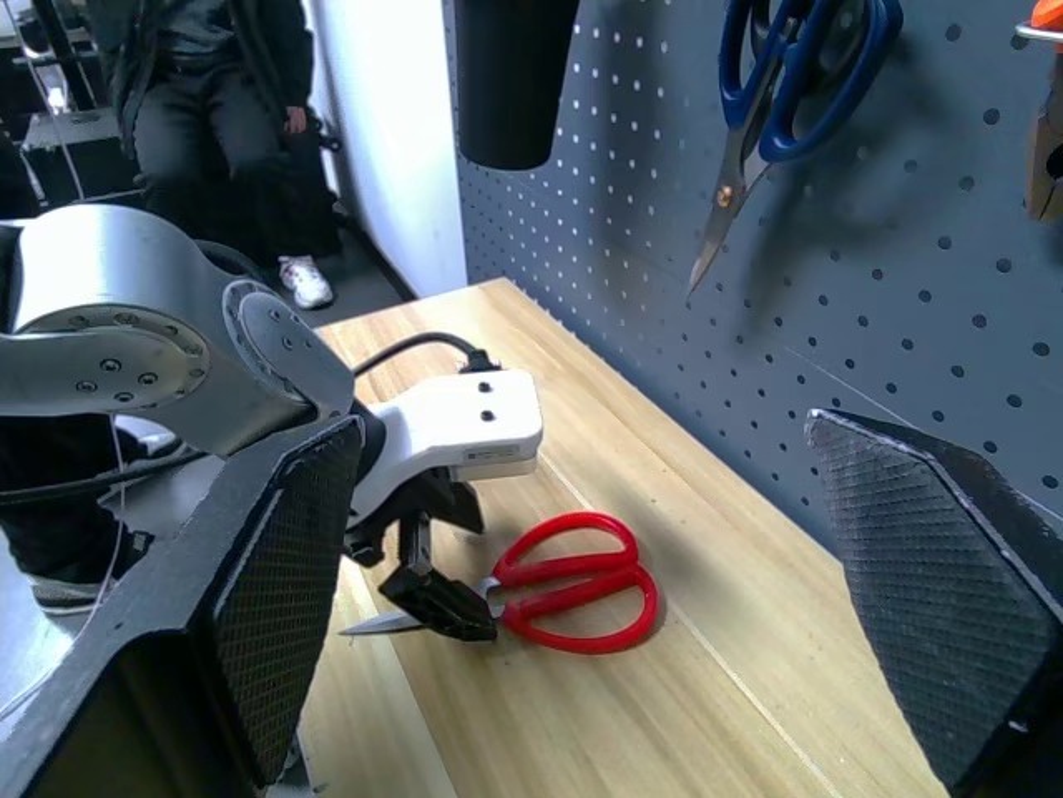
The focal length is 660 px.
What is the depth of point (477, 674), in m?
0.316
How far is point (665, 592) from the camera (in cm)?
35.0
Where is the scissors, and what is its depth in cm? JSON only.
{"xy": [610, 572], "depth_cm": 36.1}
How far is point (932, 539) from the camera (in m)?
0.073
